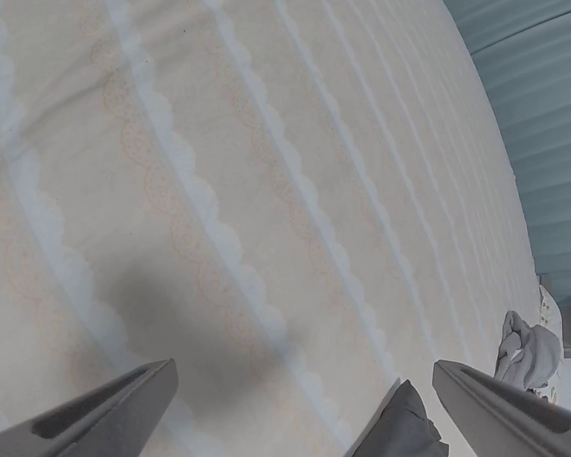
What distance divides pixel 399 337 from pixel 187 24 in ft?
1.031

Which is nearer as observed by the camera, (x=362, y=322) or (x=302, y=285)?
(x=302, y=285)

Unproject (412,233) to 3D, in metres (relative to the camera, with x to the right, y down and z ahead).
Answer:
(0.139, 0.005, 0.292)

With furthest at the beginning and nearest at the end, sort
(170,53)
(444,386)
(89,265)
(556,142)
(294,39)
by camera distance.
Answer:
(556,142)
(294,39)
(170,53)
(89,265)
(444,386)

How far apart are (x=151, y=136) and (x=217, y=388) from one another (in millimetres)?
141

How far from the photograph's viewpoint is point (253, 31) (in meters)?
0.200

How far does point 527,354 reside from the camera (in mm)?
432

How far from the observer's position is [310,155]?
21.6cm

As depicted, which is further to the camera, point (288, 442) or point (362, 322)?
point (362, 322)

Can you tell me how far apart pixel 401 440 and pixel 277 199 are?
224 millimetres

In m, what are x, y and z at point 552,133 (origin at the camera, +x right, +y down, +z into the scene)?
(1.292, -0.476, 0.989)

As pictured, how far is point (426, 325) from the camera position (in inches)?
11.17

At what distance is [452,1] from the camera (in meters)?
1.042

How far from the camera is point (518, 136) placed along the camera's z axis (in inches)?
44.03

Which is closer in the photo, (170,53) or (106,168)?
(106,168)

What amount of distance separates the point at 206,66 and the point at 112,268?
13.9 centimetres

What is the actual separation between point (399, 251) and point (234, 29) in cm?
24.8

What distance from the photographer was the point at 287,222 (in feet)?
0.625

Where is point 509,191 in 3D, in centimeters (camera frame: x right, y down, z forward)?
(77.6, -13.2, 80.3)

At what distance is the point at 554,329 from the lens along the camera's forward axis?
876 mm

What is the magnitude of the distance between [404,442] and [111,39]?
14.22 inches

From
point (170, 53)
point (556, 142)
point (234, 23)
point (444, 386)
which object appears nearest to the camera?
point (444, 386)

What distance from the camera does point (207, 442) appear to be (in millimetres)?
129
